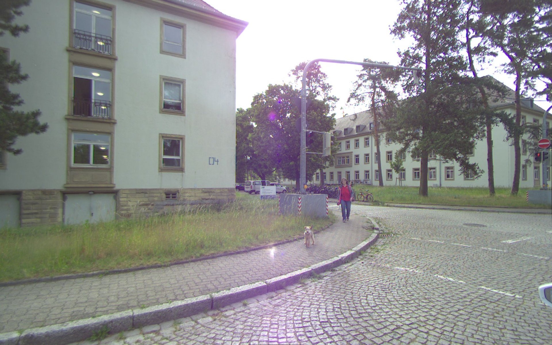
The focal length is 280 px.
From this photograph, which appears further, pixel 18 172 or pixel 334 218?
pixel 18 172

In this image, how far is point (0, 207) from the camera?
13981mm

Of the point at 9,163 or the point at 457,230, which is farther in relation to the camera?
the point at 9,163

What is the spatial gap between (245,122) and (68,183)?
40.3 metres

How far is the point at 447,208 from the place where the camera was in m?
16.2

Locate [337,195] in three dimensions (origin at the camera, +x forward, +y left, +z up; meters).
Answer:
(11.39, -2.37, -0.81)

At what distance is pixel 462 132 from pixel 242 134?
40564mm

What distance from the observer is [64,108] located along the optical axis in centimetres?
1498

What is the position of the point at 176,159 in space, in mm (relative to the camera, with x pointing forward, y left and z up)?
(20645, 7406, 1059)

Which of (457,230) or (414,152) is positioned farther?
(414,152)

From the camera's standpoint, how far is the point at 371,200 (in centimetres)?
2072

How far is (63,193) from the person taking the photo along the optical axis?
49.8 feet

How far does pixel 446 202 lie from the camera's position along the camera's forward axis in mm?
18892

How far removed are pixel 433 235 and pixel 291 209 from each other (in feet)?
14.8

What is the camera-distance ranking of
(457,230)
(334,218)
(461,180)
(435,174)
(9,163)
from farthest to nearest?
(435,174) → (461,180) → (9,163) → (334,218) → (457,230)

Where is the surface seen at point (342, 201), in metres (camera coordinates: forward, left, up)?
(11.21, -2.54, -1.05)

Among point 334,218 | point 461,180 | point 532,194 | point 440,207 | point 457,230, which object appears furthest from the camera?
point 461,180

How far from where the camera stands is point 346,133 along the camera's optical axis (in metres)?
66.3

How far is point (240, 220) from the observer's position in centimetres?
755

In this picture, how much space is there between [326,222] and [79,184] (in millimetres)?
13535

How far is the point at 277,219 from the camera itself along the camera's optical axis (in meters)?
8.85

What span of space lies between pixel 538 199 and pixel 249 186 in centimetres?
3024

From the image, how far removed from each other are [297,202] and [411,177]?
1887 inches
